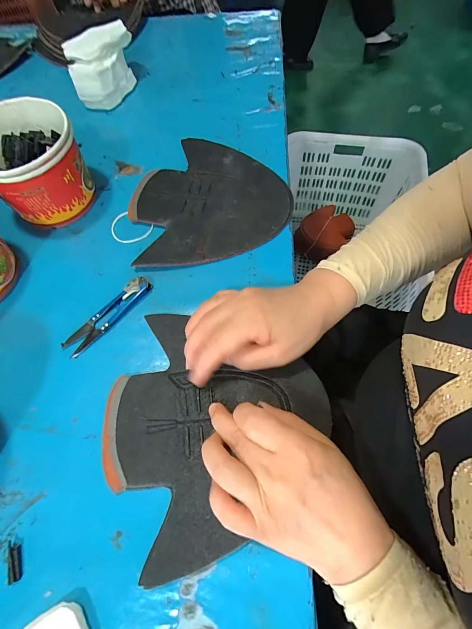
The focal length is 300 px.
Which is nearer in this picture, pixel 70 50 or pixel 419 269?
pixel 419 269

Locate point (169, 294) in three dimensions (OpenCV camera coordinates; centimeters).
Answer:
(-7.1, -2.1, 32.5)

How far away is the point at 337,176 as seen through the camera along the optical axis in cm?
117.0

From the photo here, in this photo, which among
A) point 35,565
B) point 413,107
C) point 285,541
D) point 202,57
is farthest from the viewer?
point 413,107

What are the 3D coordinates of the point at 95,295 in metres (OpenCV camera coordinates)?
(-0.150, -0.021, 0.325)

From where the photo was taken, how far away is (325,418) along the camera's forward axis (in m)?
0.260

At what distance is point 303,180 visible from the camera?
1.201 metres

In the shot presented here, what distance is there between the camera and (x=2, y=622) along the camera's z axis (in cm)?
21.7

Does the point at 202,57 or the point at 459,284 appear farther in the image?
the point at 202,57

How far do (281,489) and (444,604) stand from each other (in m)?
0.111

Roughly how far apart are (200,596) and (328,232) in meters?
1.125

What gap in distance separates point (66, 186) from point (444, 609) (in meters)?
0.469

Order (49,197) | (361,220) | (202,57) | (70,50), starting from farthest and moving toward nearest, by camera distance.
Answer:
(361,220) > (202,57) > (70,50) > (49,197)

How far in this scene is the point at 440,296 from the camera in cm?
18.3

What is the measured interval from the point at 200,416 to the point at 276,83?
0.508 metres

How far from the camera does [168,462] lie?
0.248 metres

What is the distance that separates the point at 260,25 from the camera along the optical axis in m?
0.556

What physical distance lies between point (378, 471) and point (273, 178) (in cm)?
33.7

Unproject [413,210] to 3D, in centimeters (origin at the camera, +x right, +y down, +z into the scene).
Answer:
(16.9, -9.9, 29.0)

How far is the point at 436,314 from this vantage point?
0.179 meters

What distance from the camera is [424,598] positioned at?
0.581ft

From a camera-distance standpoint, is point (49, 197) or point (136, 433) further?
point (49, 197)

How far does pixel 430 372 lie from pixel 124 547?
0.817 feet
